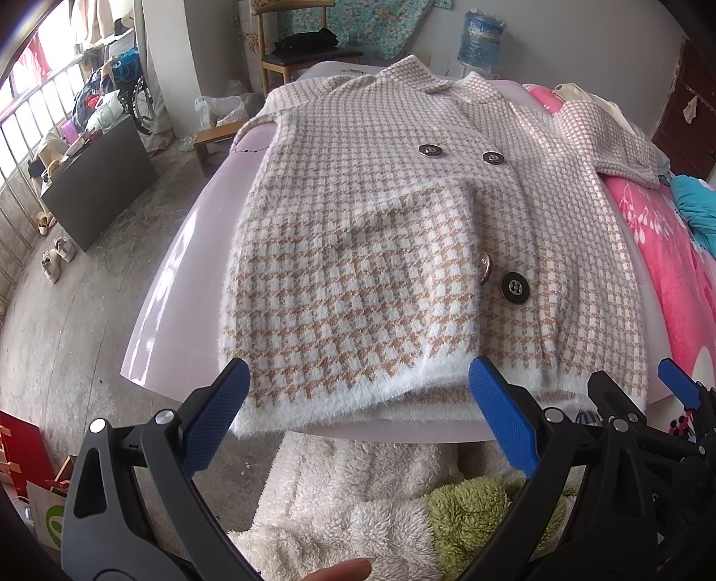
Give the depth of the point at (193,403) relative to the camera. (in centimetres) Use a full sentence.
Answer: Measured from the camera, the point at (193,403) is 7.0 centimeters away.
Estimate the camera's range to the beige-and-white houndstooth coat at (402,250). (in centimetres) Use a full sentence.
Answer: Along the camera's viewing axis, the beige-and-white houndstooth coat at (402,250) is 22.1 centimeters out.
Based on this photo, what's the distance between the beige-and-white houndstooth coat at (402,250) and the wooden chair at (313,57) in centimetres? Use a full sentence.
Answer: Going straight from the beige-and-white houndstooth coat at (402,250) to the wooden chair at (313,57) covers 126.9 centimeters.
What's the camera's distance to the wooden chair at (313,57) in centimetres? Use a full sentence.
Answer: The wooden chair at (313,57) lies at roughly 93.2 centimeters from the camera.
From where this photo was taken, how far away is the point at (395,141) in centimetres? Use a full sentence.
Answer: Looking through the camera, the point at (395,141) is about 30.5 centimeters away.
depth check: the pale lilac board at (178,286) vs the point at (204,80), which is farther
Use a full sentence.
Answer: Ranking the pale lilac board at (178,286) and the point at (204,80) by depth, the farther comes out as the point at (204,80).
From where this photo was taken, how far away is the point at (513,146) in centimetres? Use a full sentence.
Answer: The distance between the camera and the point at (513,146) comes out to 33.4 centimeters.
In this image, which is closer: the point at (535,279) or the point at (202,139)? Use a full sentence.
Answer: In this photo, of the point at (535,279) and the point at (202,139), the one closer to the camera is the point at (535,279).
